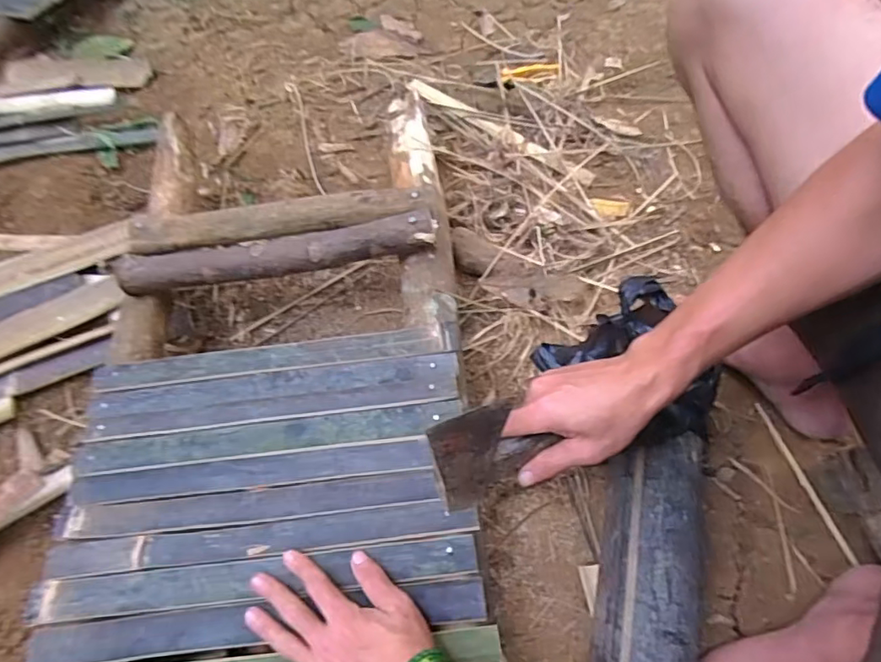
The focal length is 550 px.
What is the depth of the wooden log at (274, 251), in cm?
66.8
